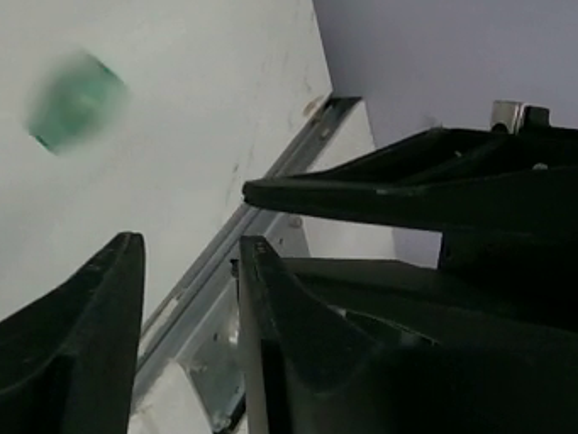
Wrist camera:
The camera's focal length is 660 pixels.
3D distance between the spot at (463, 283) and the spot at (350, 75) = 58 centimeters
the spot at (136, 217) distance from the spot at (468, 214) = 31 centimeters
Euclidean the spot at (56, 221)–the spot at (75, 27) = 12 centimeters
